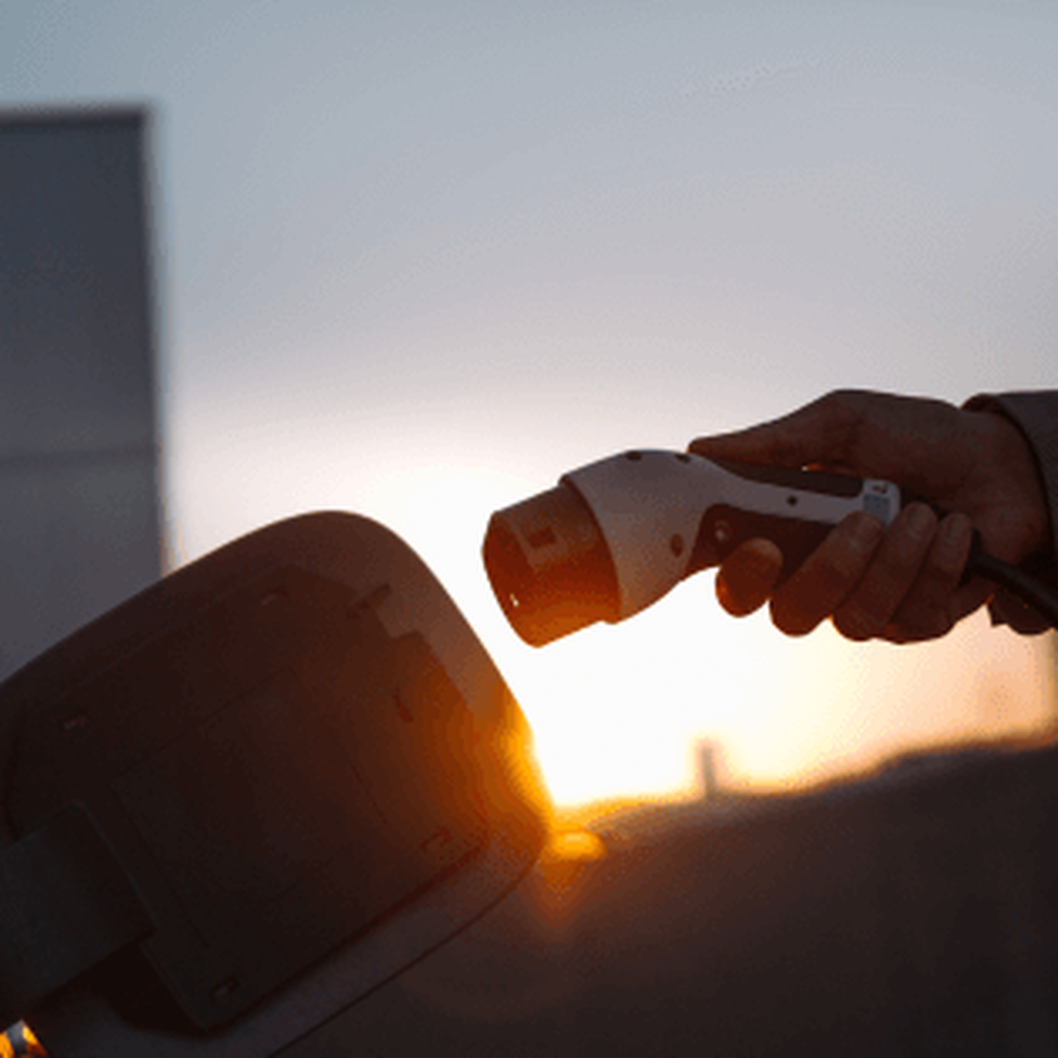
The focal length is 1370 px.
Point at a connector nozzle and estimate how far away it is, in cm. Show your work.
Location: (552, 565)
Endpoints: (529, 502), (572, 629)
Size in the image = √((572 - 529)² + (629 - 502)²) = 134 px
True size ≈ 6.4 cm
Distance from the camera = focal length × true size / size in the image = 1370 × 6.4 / 134 = 65.4 cm
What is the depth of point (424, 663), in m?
0.559
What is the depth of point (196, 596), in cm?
53.6
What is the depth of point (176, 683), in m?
0.533
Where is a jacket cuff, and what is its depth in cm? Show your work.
Location: (1056, 505)
Endpoints: (1032, 394), (1049, 626)
Size in the image = √((1049 - 1032)² + (626 - 394)²) = 233 px
True size ≈ 13.3 cm
Distance from the camera = focal length × true size / size in the image = 1370 × 13.3 / 233 = 78.2 cm
